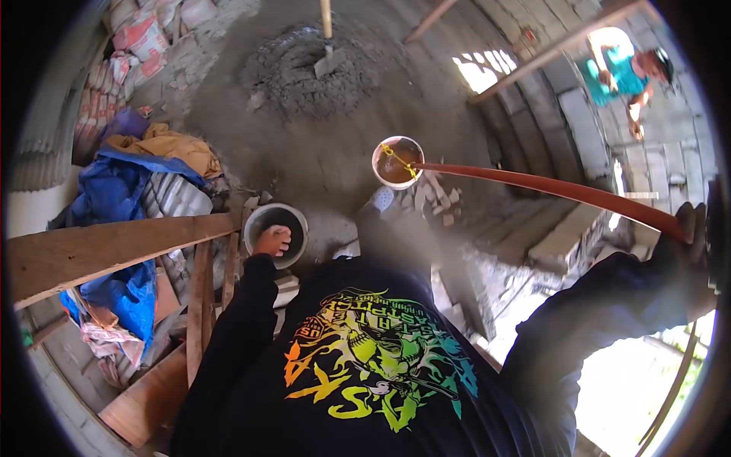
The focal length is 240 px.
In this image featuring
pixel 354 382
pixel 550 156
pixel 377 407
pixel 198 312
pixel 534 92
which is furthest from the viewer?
pixel 550 156

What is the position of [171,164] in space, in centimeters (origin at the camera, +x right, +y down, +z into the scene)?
(-96.9, -34.6, 82.3)

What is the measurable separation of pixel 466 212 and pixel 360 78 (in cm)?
110.7

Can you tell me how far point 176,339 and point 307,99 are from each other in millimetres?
1875

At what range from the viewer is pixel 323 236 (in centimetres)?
137.3

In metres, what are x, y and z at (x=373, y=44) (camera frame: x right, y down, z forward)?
(0.045, -1.286, 1.211)

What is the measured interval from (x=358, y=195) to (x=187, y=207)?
99.1cm

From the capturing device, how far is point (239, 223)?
46.50 inches

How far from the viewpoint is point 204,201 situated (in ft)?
3.115

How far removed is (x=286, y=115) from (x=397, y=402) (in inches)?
59.09

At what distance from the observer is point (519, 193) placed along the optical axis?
55.21 inches

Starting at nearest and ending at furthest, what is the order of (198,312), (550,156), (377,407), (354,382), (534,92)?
1. (377,407)
2. (354,382)
3. (198,312)
4. (534,92)
5. (550,156)

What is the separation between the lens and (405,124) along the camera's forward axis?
1369mm

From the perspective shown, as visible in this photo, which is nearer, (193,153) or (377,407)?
(377,407)

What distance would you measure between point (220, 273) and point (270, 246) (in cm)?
92.9

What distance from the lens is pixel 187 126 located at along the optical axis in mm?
1177

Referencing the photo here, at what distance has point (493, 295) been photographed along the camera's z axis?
1588 millimetres

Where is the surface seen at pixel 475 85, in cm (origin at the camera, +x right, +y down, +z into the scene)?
(83.9, -114.4, 140.0)

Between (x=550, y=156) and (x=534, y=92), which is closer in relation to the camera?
(x=534, y=92)

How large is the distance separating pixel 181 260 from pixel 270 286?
0.796 metres

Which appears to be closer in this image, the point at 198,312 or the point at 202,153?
the point at 198,312

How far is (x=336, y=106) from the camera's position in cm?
124.5

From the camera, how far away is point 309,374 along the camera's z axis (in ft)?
0.598
